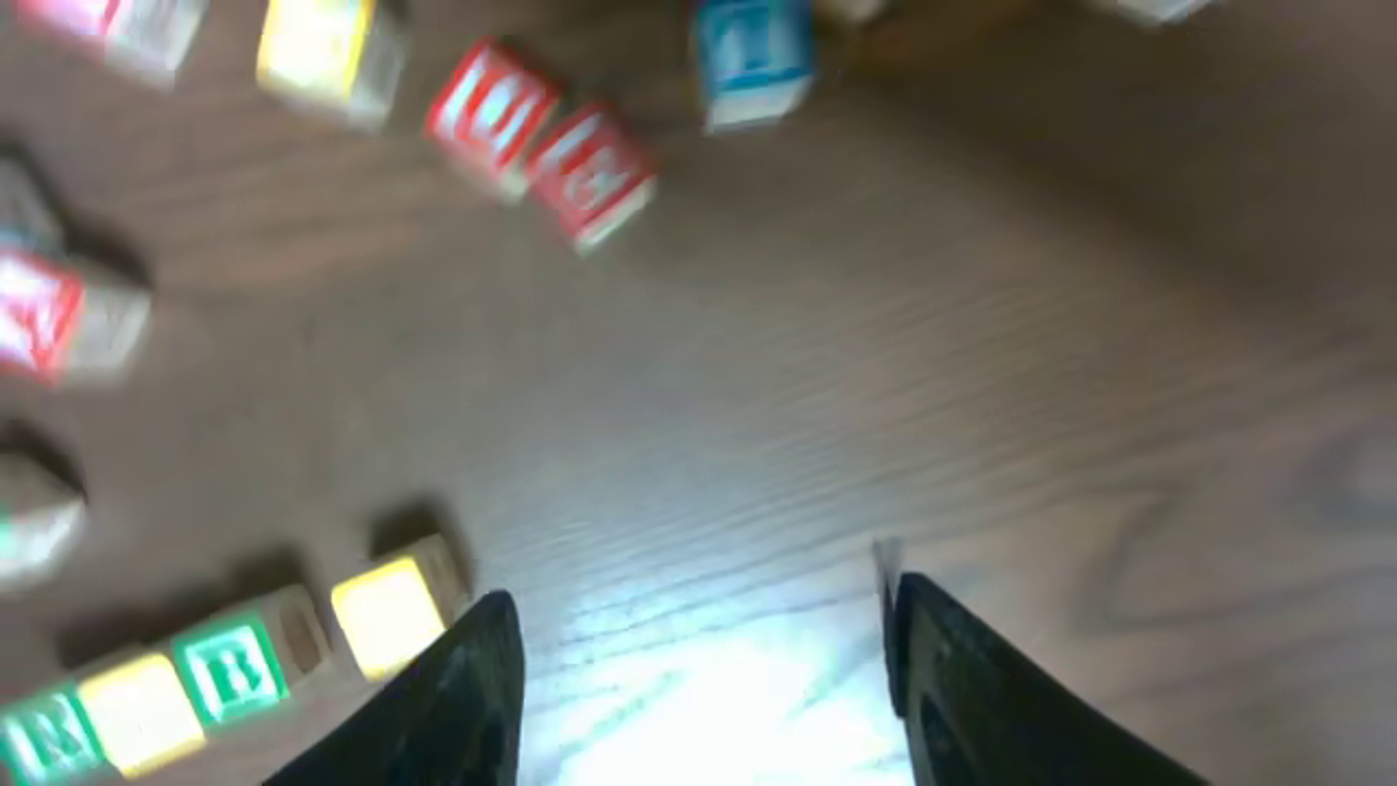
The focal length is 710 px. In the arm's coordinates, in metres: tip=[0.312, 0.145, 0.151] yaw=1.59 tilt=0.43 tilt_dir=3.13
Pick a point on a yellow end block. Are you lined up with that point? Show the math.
Yellow end block: at (385, 608)
Going straight down, the gripper lands at: (689, 489)
Error right in the image: about -0.097 m
Error up in the image: about -0.034 m
Image right, in the arm's axes = (cos(yaw), sin(yaw)) = (cos(1.59), sin(1.59)) = (-0.019, 1.000)
Image up, in the arm's axes = (-sin(yaw), cos(yaw)) = (-1.000, -0.019)
Move = error right * image right + error up * image up = -0.097 * (-0.019, 1.000) + (-0.034) * (-1.000, -0.019) = (0.036, -0.096) m
New position = tip + move = (0.312, 0.145) + (0.036, -0.096) = (0.348, 0.049) m
Length of the move = sqrt(0.036^2 + (-0.096)^2) = 0.103 m
Lined up (within 0.02 m)? 0.103 >= 0.02, so no
